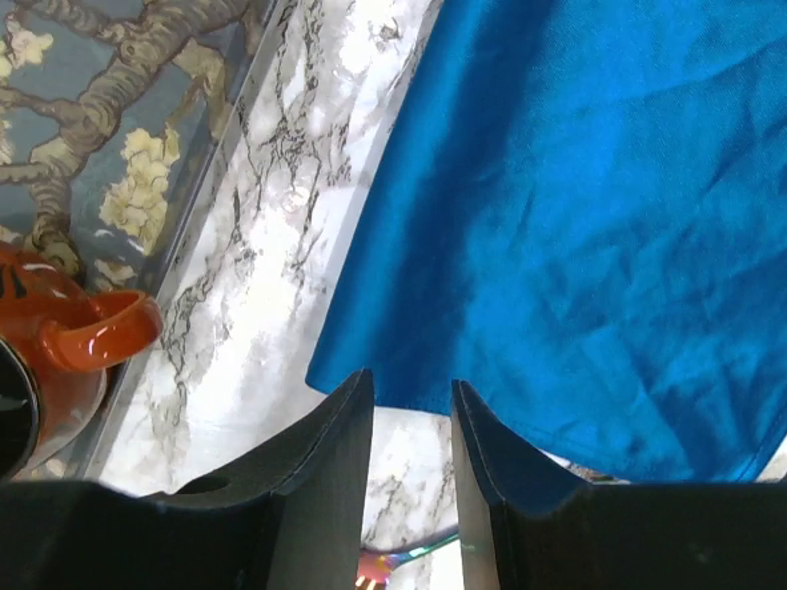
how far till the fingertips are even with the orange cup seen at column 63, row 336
1.2 centimeters.
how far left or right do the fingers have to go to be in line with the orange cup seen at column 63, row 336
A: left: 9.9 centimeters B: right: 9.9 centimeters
A
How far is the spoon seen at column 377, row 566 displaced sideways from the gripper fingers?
Left: 1.9 centimeters.
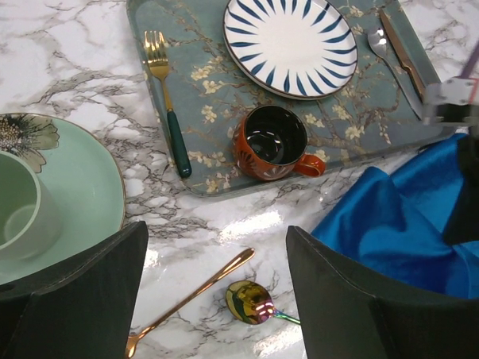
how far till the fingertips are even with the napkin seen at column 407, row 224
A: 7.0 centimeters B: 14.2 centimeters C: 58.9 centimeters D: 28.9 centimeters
B
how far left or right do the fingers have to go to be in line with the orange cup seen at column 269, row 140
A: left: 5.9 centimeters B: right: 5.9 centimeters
B
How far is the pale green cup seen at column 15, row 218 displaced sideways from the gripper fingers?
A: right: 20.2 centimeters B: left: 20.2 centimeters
B
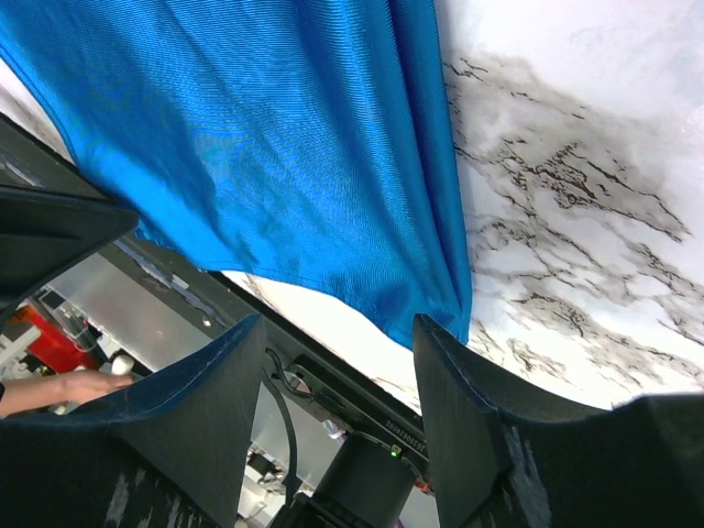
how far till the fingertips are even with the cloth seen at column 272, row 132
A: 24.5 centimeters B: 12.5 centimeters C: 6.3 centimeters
C
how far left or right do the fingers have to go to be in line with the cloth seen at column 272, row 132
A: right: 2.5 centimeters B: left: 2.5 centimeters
B
